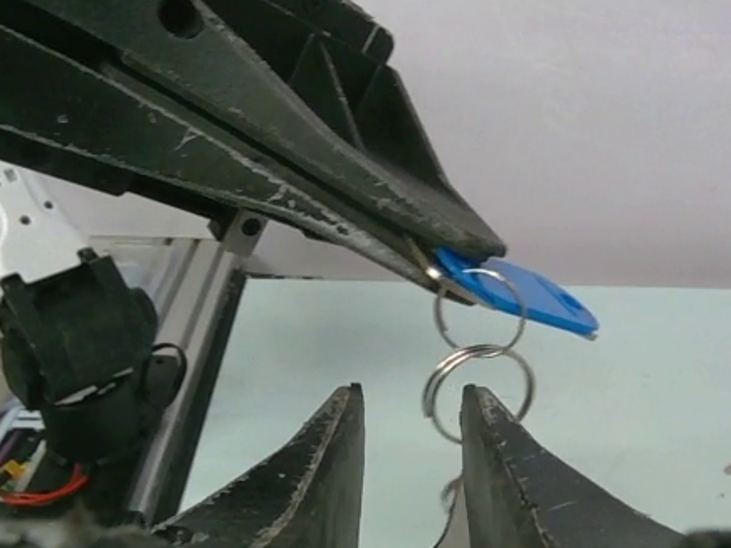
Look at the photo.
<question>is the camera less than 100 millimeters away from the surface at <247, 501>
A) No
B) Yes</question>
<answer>B</answer>
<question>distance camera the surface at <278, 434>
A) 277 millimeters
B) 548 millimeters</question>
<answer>B</answer>
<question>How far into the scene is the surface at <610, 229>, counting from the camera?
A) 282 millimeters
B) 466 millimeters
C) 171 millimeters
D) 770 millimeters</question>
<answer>D</answer>
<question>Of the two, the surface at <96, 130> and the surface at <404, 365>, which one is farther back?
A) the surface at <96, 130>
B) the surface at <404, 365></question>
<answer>B</answer>
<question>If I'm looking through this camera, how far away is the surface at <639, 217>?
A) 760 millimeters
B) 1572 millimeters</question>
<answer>A</answer>
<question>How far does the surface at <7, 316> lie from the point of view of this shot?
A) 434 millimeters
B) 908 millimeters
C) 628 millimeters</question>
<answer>A</answer>
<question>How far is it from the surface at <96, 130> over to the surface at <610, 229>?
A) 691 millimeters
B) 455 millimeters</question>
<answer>A</answer>
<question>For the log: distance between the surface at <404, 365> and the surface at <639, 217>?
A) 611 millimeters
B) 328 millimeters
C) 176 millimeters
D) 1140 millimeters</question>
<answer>B</answer>
